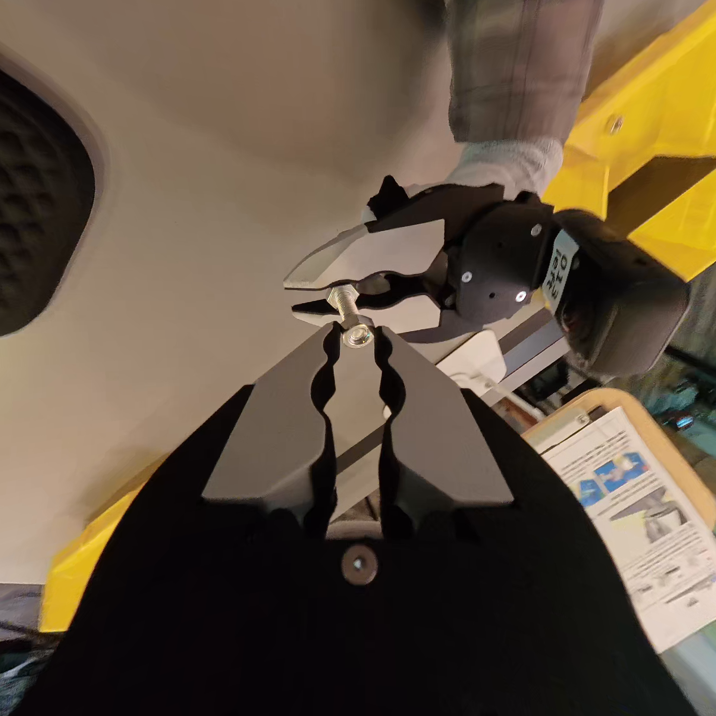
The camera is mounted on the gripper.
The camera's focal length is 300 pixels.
Find which of the printed sheet at <655, 519> and the bolt at <344, 303> lies farther from the camera. Answer: The printed sheet.
Estimate the true distance between the bolt at <344, 303> and the printed sheet at <655, 519>. Measure in inches. Answer: 19.9 inches.
Which is nearer to the camera, would you say: pixel <77, 159> or the white tag at <557, 270>? Answer: The white tag at <557, 270>.
Can you tell if pixel <456, 8> is closer to the camera than pixel <664, 185>? True or false? Answer: True.
What's the range from the camera to pixel <618, 39> in inches? Answer: 11.7 inches.
I need to know: is pixel <356, 334> nearer the camera than pixel <148, 502> is? True or false? Answer: False.
In three-dimensional space, how far apart are pixel <356, 334> and the white tag at <557, 270> in inches? Answer: 4.4 inches.
What distance is pixel <647, 265> from the camera at in inches? Answer: 4.4 inches.
